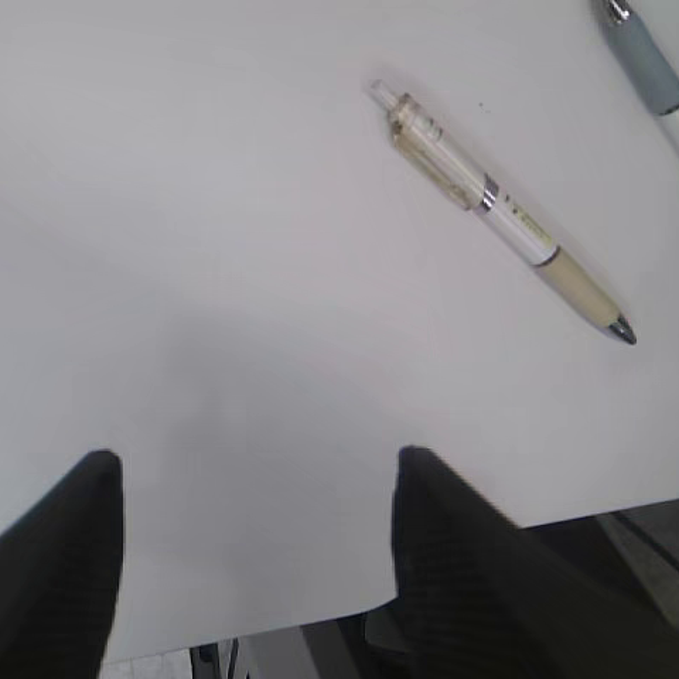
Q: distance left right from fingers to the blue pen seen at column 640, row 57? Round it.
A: Right 6 inches.
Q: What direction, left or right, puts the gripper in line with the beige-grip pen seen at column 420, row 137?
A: Right.
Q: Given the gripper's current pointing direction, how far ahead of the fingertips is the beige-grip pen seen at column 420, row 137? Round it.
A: 6 inches.
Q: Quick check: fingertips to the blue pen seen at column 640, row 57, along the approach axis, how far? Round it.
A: 7 inches.
